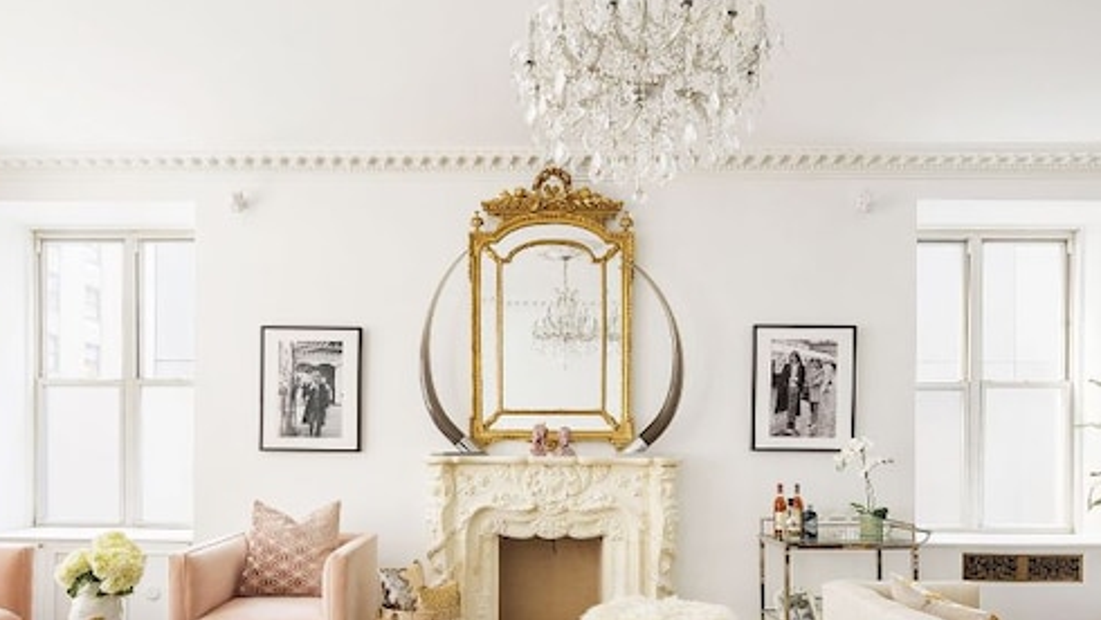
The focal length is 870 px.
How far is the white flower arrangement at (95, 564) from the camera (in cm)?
320.3
